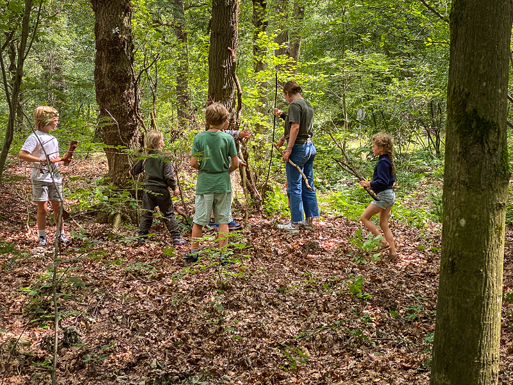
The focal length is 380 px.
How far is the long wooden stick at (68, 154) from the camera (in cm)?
453.9
